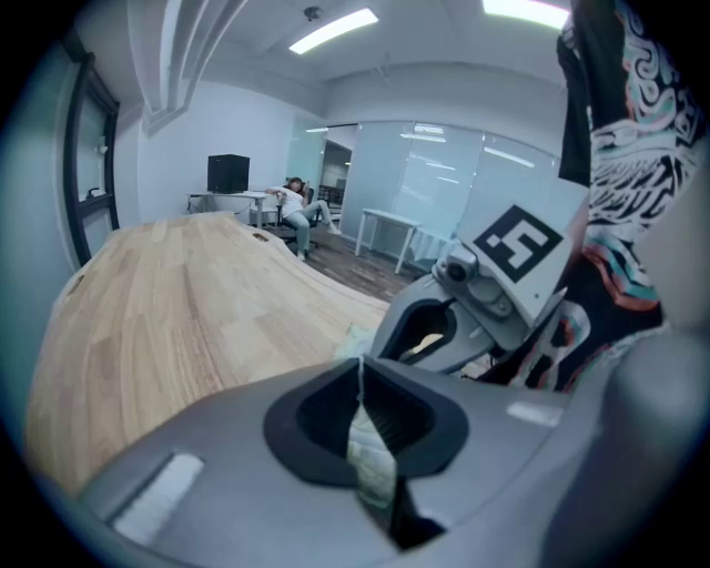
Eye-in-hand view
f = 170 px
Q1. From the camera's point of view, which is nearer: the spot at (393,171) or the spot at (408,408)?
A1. The spot at (393,171) and the spot at (408,408) differ in depth, and the closer of them is the spot at (408,408).

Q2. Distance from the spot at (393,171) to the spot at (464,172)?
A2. A straight line from the spot at (464,172) to the spot at (393,171) would be 1.19 m long.

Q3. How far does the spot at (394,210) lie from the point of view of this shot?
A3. The spot at (394,210) sits 2.84 m from the camera.

